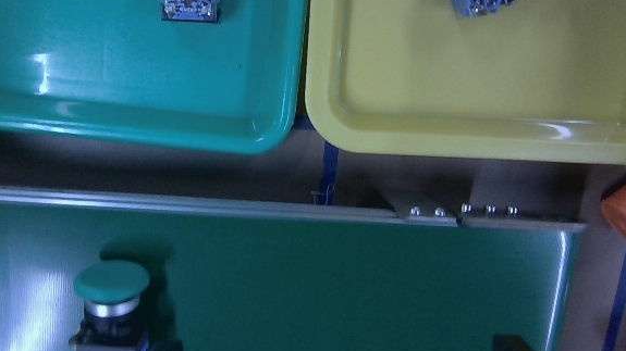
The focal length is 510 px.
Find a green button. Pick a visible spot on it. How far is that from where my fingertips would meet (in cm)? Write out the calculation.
Where the fingertips would meet: at (334, 348), depth ≈ 16.0 cm
Green button: at (110, 280), depth ≈ 27.5 cm
Ahead = object depth - fingertip depth = 27.5 - 16.0 = 11.5 cm
Right of the fingertips ≈ -11.3 cm
Down from the fingertips ≈ 0.5 cm
Straight-line distance = √(ahead² + right² + down²) = √(11.5² + (-11.3)² + 0.5²) = 16.1 cm
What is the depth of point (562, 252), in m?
0.300
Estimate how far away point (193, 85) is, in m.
0.332
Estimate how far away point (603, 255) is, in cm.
37.8
